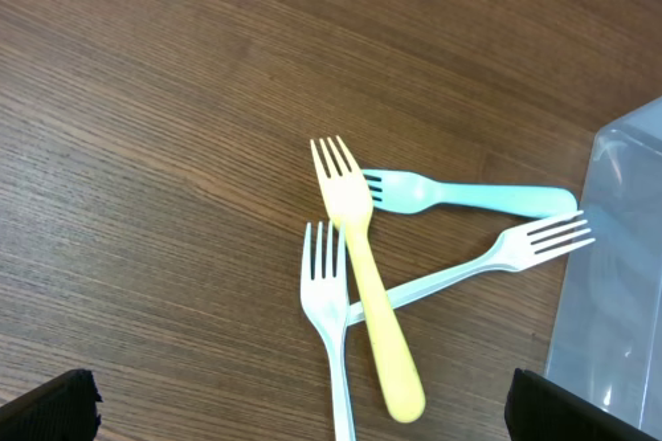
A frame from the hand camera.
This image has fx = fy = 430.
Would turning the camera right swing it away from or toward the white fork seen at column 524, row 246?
Toward.
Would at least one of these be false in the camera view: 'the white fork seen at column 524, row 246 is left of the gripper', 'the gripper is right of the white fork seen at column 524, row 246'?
Yes.
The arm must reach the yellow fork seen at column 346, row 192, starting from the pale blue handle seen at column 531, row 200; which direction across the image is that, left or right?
Left.
